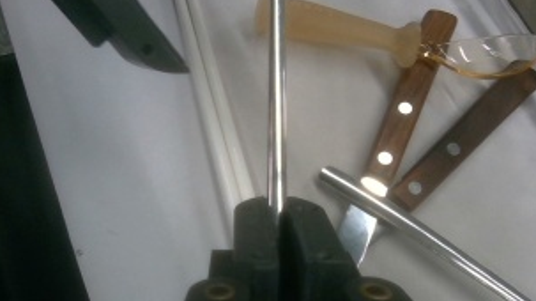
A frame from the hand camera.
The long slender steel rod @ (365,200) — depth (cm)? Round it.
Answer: 16 centimeters.
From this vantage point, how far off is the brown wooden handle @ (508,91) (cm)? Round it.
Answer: 18 centimeters.
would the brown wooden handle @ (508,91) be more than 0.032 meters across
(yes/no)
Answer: No.
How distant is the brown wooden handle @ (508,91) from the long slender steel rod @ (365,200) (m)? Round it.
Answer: 0.09 meters.
